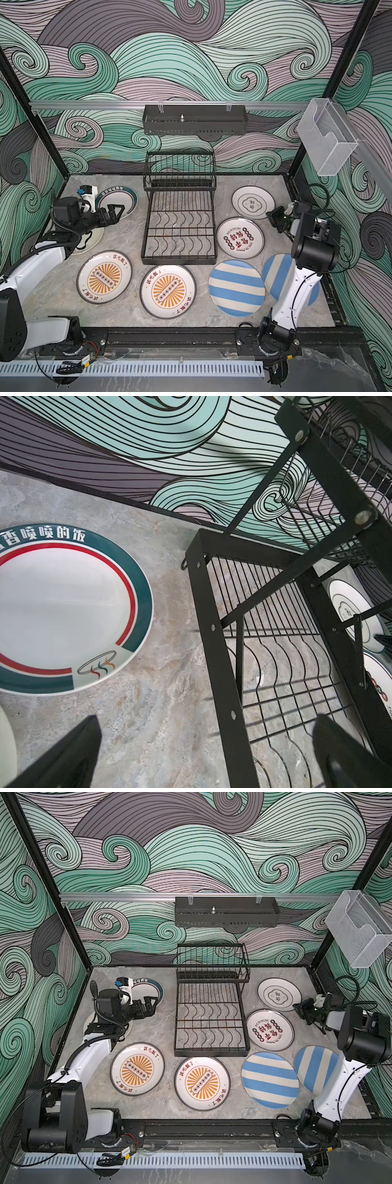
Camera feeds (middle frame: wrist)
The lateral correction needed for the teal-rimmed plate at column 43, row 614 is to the left.
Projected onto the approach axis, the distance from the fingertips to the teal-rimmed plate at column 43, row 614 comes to 145 millimetres.
